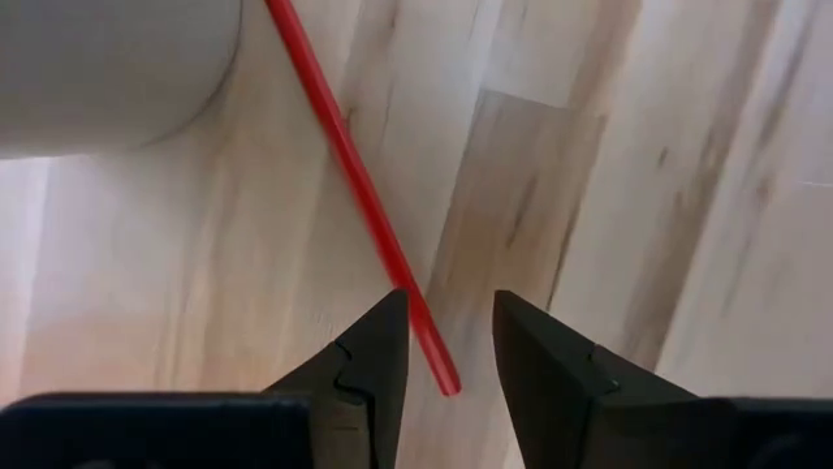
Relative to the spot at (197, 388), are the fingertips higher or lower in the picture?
higher
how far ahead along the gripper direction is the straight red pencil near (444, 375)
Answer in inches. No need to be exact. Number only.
1
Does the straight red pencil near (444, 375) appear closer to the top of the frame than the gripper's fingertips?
no
